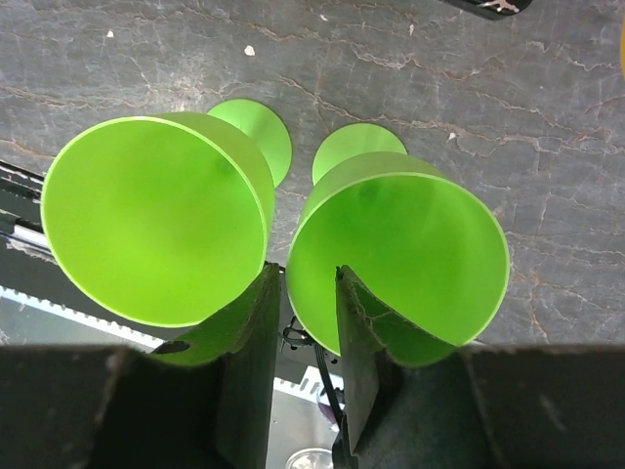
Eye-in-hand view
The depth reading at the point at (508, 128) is 27.7 centimeters.
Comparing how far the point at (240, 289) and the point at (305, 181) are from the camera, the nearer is the point at (240, 289).
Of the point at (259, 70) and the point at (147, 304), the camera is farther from the point at (259, 70).
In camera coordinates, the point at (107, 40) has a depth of 26.5 centimeters.
